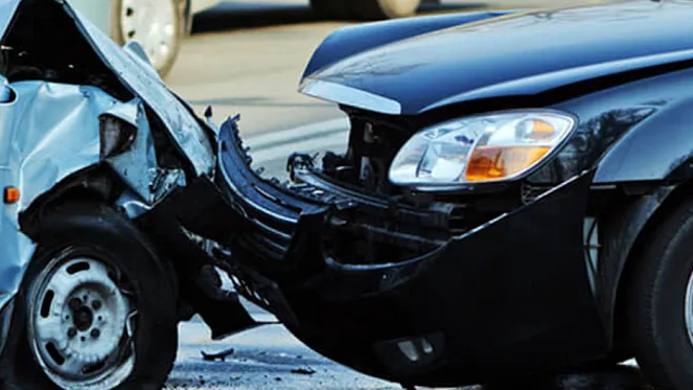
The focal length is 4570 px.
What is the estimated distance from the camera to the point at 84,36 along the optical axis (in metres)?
13.2

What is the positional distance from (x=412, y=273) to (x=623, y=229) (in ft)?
2.02

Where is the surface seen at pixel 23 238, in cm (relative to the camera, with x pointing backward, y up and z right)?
(-1270, -12, -90)

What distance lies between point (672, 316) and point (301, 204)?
1.17 meters

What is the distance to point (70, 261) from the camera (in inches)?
510

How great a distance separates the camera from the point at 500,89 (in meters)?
12.2

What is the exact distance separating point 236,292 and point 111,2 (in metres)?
14.5

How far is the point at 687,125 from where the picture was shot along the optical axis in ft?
39.4

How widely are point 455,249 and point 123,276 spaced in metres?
1.61

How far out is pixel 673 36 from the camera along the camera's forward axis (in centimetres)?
1275

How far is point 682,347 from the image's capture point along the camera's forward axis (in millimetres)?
12229

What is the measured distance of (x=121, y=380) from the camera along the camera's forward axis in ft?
43.0

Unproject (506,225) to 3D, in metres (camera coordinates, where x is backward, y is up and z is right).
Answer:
(-11.72, -0.08, 0.41)

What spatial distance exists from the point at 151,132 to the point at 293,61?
58.7 ft

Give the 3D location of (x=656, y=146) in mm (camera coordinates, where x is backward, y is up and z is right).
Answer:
(-11964, 126, 811)

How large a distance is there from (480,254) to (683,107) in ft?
2.36

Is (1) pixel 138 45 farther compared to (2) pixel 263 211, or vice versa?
(1) pixel 138 45

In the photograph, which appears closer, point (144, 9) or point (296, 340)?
point (296, 340)

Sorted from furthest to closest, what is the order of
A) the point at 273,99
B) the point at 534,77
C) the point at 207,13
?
the point at 207,13, the point at 273,99, the point at 534,77

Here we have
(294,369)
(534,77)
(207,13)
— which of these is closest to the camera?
(534,77)

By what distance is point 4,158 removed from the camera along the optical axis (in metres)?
12.6

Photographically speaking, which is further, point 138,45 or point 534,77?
point 138,45

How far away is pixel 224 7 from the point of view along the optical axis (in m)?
40.0
